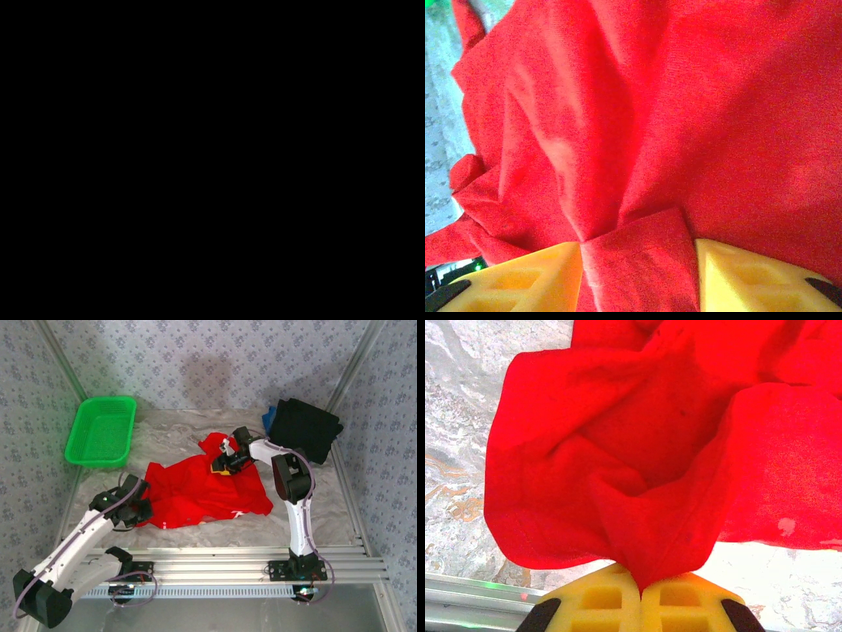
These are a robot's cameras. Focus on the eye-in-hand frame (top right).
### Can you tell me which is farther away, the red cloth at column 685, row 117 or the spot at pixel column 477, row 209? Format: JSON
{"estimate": "spot at pixel column 477, row 209"}

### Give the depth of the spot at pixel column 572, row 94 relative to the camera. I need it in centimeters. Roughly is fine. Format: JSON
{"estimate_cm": 10}

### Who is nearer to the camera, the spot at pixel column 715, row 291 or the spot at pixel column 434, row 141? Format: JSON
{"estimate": "spot at pixel column 715, row 291"}

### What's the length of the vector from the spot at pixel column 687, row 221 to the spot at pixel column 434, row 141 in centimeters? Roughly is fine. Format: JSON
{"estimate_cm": 69}

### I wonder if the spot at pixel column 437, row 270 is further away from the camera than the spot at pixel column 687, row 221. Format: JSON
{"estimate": true}

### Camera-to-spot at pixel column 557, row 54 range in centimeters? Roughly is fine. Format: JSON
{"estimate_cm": 10}

